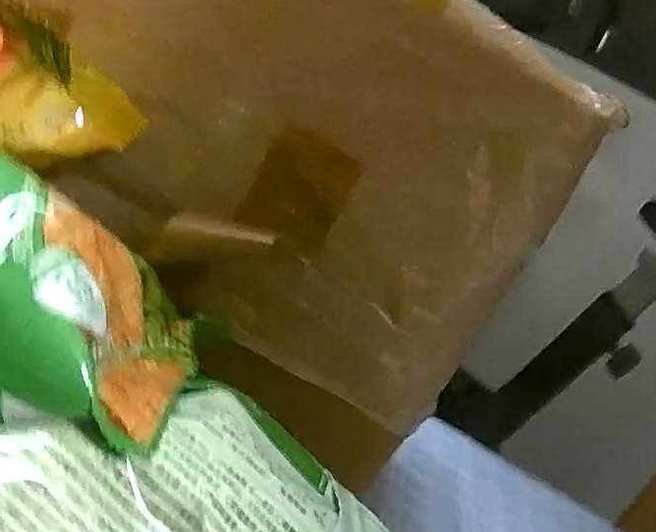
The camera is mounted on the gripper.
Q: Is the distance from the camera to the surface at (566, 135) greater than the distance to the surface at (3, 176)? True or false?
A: true
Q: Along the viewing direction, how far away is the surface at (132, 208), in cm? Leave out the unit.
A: 25.1
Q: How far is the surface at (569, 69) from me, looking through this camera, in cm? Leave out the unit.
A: 143.4
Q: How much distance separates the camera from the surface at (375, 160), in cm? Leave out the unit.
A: 23.6
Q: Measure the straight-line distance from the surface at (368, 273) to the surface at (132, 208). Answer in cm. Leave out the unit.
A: 8.5
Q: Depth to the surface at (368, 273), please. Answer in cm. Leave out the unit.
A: 24.3
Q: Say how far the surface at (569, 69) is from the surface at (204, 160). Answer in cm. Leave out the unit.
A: 136.3
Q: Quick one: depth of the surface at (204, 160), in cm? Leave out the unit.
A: 24.4
